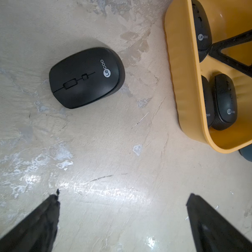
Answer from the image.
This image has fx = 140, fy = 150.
* **left-right and up-down from the gripper's centerline to the black mice at pixel (87, 77):** 4.8 cm left / 5.6 cm up
* **fingertip plane to the black mice at pixel (87, 77):** 11.0 cm
